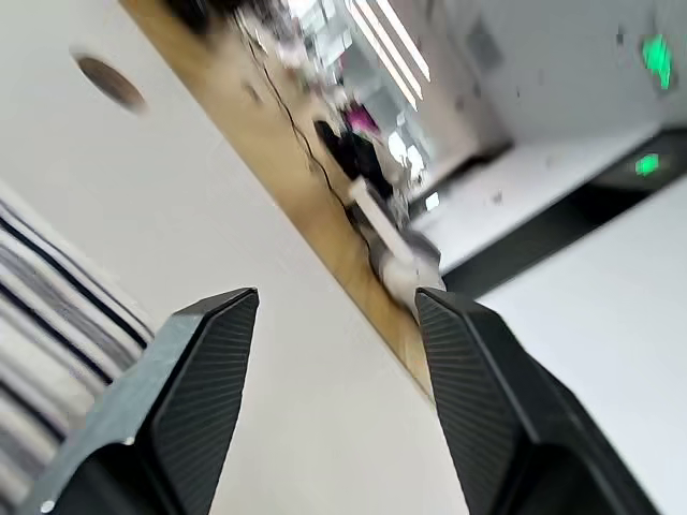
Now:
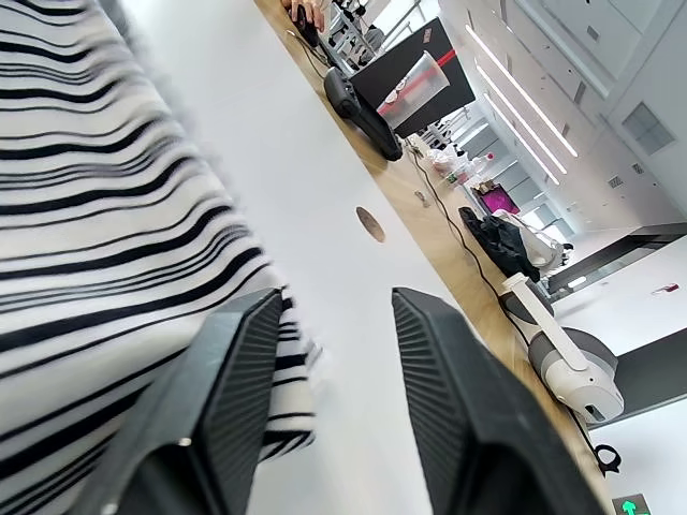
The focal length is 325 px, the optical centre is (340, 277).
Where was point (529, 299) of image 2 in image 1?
[368, 207]
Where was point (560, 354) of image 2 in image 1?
[393, 253]
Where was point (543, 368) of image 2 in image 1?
[380, 269]
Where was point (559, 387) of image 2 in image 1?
[393, 284]
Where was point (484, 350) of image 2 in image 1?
on the gripper
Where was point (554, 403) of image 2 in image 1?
[391, 301]
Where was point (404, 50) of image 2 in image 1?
out of view
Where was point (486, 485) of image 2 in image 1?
on the gripper
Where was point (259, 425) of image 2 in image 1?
on the gripper
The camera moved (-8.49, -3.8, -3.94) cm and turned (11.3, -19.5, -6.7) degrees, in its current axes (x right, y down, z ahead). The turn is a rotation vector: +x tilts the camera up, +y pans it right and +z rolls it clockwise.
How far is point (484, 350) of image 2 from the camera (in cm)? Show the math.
In image 1: it moves with the camera, so can't triangulate
Depth by eye: about 6.7 cm
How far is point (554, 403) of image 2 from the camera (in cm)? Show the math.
In image 1: (391, 301)
Lens distortion: small
Corrected for the turn = (391, 301) rotated by (-11.3, 19.5, 6.7) degrees = (513, 389)
Shift in x = 513 - 554 = -41 px
Pixels from centre = 513 - 340 = 173 px
Depth = (focal length * move right - pixels from centre * move ahead) / shift = (325 * (-8.49) - 173 * (-3.94)) / (-41) = (-2759.25 - (-681.62)) / (-41) = -2077.63 / (-41) = 50.7 cm
